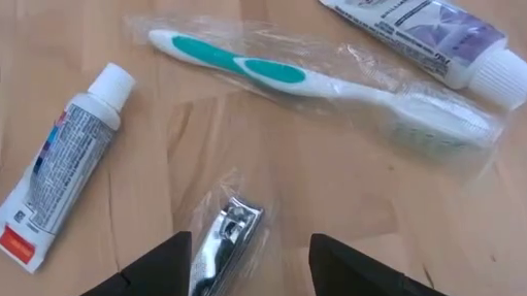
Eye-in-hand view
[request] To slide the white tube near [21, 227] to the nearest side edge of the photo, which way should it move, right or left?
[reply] Left.
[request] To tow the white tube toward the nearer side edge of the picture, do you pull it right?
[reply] No.
